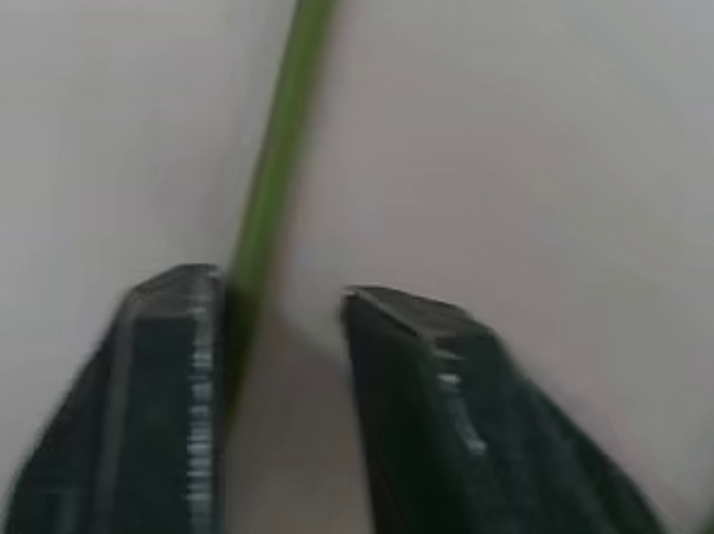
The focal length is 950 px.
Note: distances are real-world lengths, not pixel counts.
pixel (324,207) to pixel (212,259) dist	1.4 cm
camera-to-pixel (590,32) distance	11.2 cm
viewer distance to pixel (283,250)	10.6 cm
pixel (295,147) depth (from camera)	10.7 cm
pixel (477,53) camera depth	11.1 cm
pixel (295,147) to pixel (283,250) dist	1.2 cm
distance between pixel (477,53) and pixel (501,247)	2.2 cm
